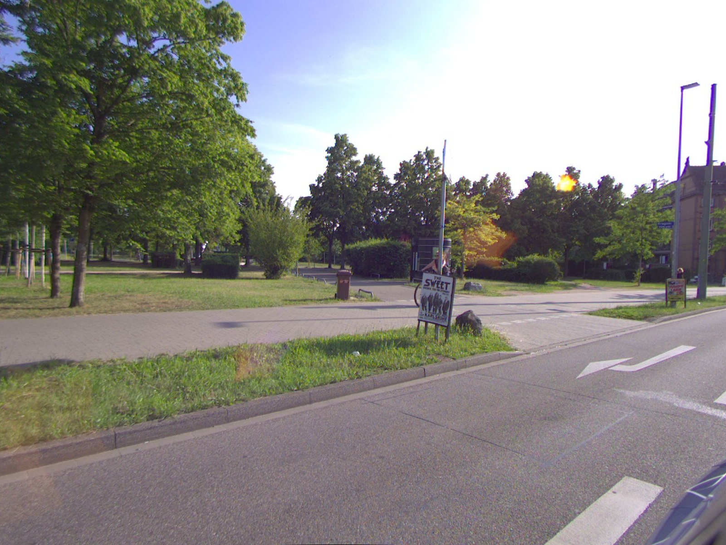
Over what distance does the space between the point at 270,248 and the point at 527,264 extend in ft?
71.4

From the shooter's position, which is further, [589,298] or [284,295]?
[589,298]

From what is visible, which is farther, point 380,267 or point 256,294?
point 380,267

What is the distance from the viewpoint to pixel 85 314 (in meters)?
8.55

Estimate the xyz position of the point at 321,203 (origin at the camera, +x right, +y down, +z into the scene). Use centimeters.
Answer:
(-418, -661, 4436)

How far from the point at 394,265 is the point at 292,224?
27.6 ft

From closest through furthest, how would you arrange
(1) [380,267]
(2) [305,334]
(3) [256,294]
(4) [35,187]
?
(2) [305,334] < (4) [35,187] < (3) [256,294] < (1) [380,267]

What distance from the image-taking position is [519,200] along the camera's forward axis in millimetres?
53448

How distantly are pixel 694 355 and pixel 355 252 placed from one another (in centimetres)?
2805

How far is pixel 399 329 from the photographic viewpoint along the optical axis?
8.74 m

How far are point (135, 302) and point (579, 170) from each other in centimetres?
5673

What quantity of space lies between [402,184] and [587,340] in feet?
154

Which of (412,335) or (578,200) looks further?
(578,200)

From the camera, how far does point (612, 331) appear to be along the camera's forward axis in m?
11.4

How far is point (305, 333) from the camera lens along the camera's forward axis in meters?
7.69

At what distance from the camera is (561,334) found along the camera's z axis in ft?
33.8

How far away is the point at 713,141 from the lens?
2482 cm

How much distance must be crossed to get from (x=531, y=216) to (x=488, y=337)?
52.5 m

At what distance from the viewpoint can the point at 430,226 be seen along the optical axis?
164 ft

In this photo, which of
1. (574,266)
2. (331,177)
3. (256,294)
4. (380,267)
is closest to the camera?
(256,294)

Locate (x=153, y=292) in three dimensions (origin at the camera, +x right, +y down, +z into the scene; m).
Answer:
(-6.73, 0.62, 14.14)

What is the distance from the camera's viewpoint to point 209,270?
25449 mm

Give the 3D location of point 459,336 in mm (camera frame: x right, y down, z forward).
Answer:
(1687, 1075, 8009)
